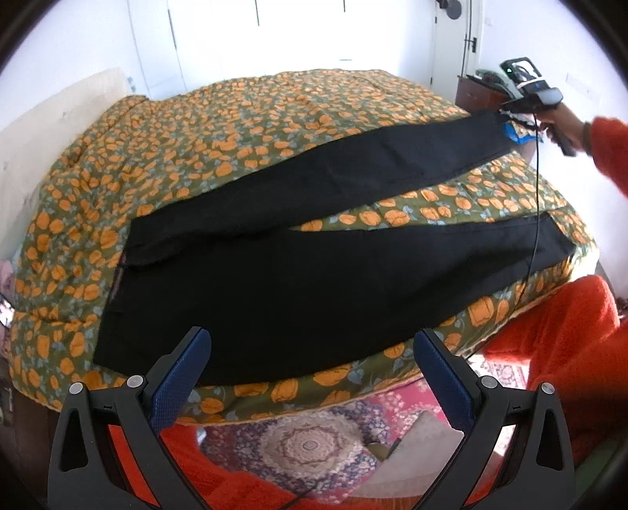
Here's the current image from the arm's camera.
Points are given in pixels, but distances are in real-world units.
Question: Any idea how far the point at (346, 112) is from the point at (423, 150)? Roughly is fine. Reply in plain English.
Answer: It comes to 14 inches.

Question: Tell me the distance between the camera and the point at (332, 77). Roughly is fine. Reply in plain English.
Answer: I'd say 45 inches.

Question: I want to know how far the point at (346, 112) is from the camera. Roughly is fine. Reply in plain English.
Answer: It's roughly 29 inches from the lens.

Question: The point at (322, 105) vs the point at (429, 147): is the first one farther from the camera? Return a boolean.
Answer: True

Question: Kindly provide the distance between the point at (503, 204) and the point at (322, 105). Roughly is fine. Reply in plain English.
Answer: Close to 28 inches.

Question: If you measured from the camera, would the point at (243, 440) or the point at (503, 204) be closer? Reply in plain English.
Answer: It's the point at (503, 204).

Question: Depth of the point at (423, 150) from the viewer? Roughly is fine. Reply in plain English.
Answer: Looks like 21 inches.

